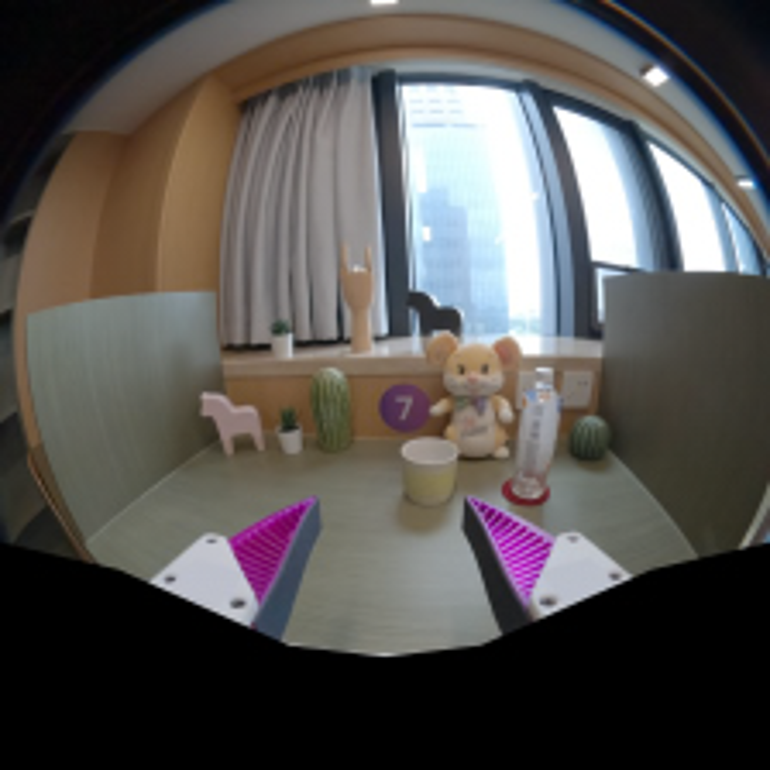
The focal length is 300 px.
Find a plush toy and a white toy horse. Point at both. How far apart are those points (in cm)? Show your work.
Plush toy: at (476, 376), depth: about 54.4 cm
White toy horse: at (232, 421), depth: about 63.2 cm
Difference across the image: about 53.5 cm
Depth difference = 63.2 - 54.4 = 8.8 cm
Total distance = sqrt(difference across the image^2 + depth difference^2) = sqrt(53.5^2 + 8.8^2) = 54.2 cm
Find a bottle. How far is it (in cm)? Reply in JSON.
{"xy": [537, 427], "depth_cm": 40.4}
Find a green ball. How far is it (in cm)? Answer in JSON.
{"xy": [589, 438], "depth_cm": 50.7}
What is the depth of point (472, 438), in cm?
57.3
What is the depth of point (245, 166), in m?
0.859
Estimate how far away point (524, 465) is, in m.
0.428
